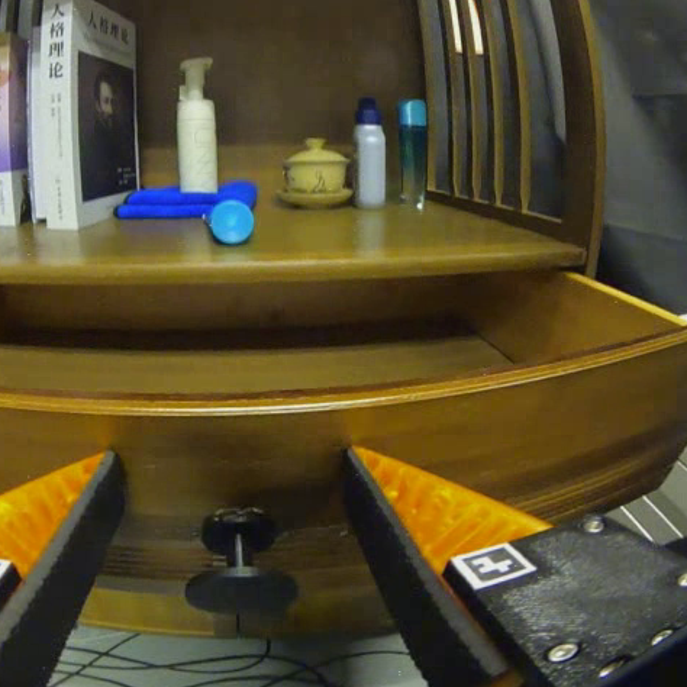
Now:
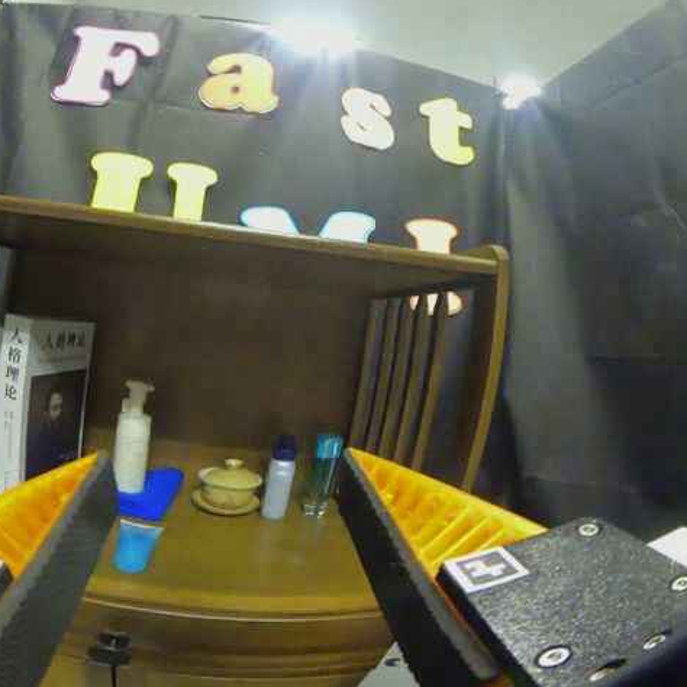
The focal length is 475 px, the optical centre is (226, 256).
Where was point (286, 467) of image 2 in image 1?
[375, 132]
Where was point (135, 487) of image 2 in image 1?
[209, 187]
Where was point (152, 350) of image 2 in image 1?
[200, 54]
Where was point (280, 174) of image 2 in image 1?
out of view
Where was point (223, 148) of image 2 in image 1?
out of view
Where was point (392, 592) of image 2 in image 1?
on the gripper
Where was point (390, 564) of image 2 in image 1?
on the gripper
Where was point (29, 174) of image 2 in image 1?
out of view
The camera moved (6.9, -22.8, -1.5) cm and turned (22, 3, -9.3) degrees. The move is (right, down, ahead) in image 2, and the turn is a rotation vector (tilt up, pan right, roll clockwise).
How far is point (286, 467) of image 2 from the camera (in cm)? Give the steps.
Match in image 1: (375, 132)
Lens distortion: too large to triangulate
Depth ≈ 52.0 cm
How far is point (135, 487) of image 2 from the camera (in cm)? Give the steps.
Match in image 1: (209, 187)
Lens distortion: too large to triangulate
Depth ≈ 52.5 cm
